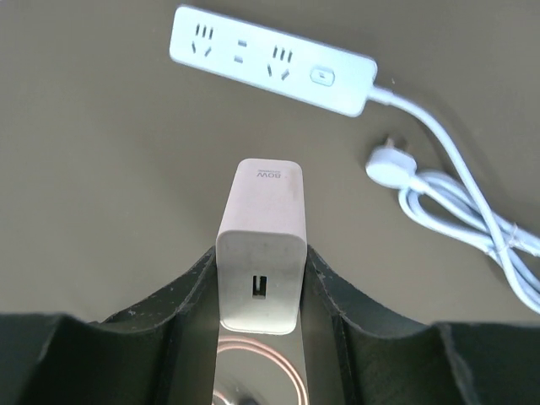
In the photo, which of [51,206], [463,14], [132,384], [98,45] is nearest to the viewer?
[132,384]

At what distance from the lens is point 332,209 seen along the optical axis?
315mm

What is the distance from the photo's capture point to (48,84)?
1.184 ft

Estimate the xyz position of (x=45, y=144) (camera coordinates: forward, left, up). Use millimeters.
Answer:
(386, 264, 71)

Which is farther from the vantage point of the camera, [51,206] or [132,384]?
[51,206]

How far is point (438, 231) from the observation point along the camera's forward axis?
0.295 metres

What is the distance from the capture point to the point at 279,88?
10.66 inches

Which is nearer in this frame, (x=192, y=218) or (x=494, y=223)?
(x=494, y=223)

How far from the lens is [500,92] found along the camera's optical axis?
0.253m

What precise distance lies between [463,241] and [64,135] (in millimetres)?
430

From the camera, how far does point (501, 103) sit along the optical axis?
255 mm

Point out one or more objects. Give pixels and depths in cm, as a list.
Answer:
- white charger [260, 245]: 11.0 cm

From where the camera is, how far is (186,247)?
372mm

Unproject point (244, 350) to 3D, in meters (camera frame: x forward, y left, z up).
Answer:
(0.393, 0.031, -0.174)

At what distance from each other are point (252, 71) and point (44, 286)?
0.418 m

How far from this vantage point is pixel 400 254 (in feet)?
1.015

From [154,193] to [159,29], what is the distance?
164 millimetres

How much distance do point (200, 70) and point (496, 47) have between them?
0.245 m
